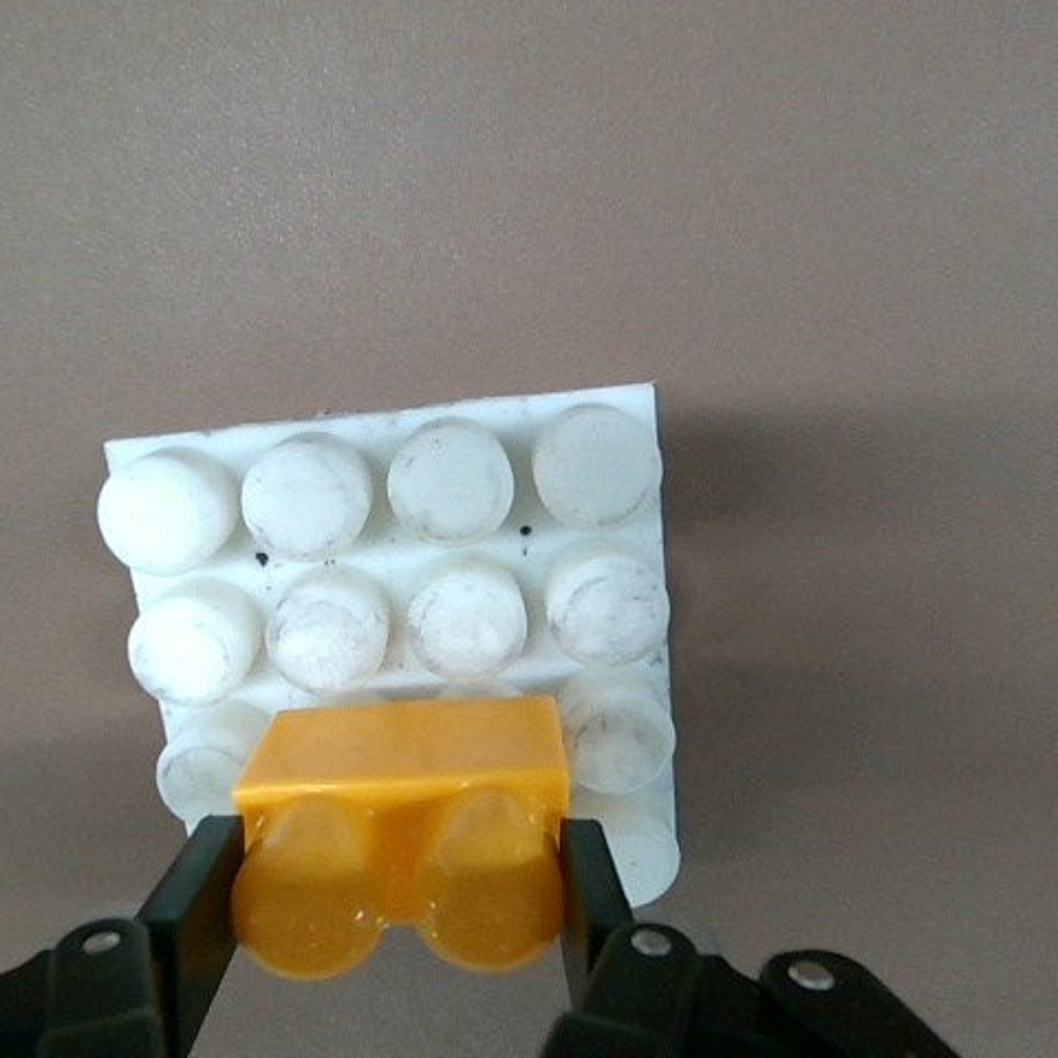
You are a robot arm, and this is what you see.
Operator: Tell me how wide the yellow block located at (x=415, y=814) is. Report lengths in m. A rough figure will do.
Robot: 0.05 m
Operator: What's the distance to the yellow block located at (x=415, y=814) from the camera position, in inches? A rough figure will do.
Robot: 6 in
